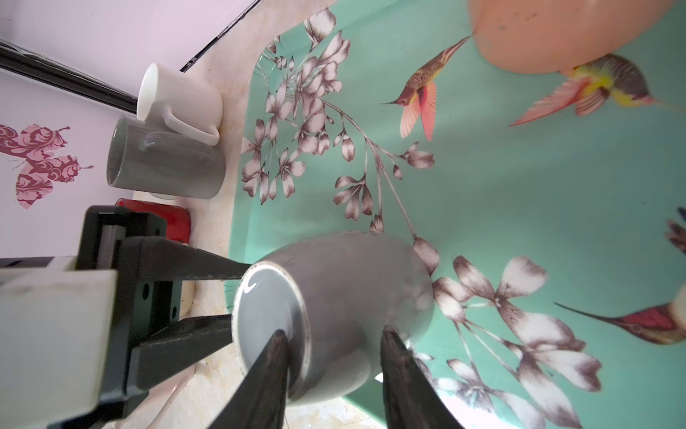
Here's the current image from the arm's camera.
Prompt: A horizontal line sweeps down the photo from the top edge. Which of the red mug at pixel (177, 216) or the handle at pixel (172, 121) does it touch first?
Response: The handle

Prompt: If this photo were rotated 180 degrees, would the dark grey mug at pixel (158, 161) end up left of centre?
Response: No

